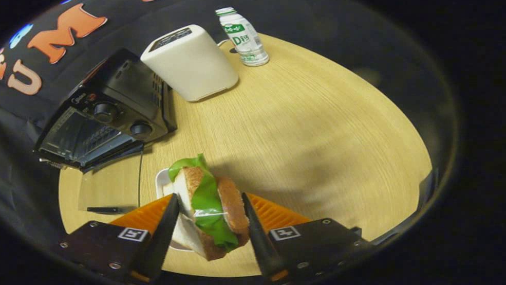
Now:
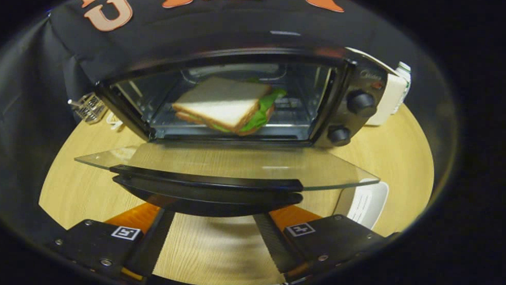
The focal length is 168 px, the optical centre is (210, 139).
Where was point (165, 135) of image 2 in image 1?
[85, 163]
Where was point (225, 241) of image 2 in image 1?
hidden
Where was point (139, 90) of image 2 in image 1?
[53, 143]
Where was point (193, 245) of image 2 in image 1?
hidden
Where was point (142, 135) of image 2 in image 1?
[77, 168]
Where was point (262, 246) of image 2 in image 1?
hidden
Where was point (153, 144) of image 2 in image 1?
[83, 171]
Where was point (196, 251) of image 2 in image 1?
hidden
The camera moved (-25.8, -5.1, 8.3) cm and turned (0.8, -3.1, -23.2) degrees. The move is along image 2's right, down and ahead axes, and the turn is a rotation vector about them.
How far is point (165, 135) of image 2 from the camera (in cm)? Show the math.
Same point in image 1: (85, 163)
Lens distortion: too large to triangulate
Depth by eye ~ 32.0 cm
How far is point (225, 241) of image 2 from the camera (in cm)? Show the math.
Same point in image 1: hidden, so can't triangulate
Depth by eye ~ 20.0 cm
